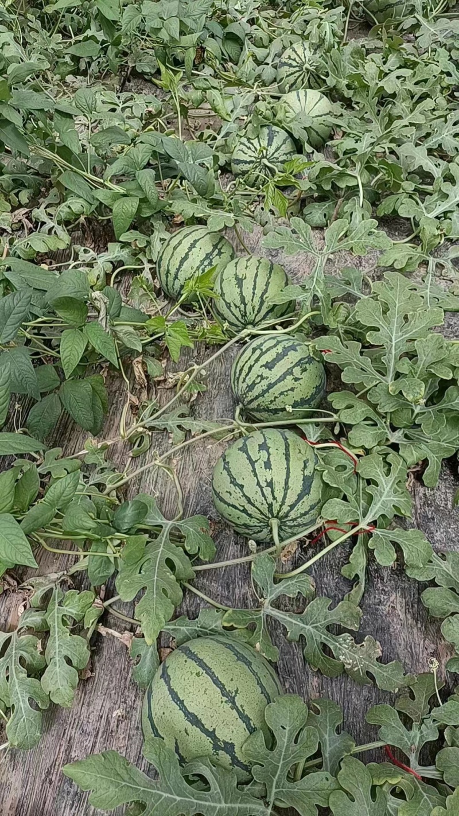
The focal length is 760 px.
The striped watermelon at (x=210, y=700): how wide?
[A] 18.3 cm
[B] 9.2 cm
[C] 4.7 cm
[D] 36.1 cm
[A]
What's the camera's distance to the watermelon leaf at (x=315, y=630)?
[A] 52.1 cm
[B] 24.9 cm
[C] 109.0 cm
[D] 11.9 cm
[C]
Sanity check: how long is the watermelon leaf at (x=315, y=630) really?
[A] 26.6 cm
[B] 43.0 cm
[A]
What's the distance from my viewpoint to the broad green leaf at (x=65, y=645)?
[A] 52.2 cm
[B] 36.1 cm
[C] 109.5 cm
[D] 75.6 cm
[C]
